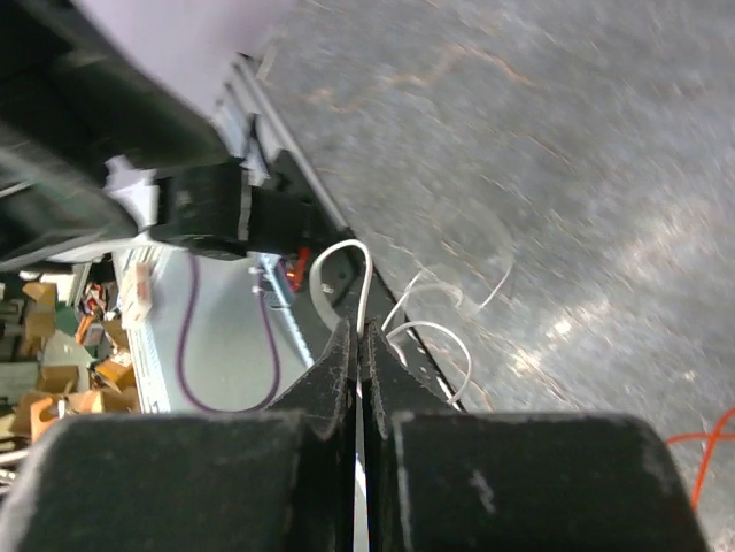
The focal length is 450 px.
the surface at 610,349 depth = 24.6 centimetres
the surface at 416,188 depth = 35.9 centimetres
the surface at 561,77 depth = 27.7 centimetres
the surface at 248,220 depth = 38.8 centimetres
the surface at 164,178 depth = 36.6 centimetres
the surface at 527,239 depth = 28.7 centimetres
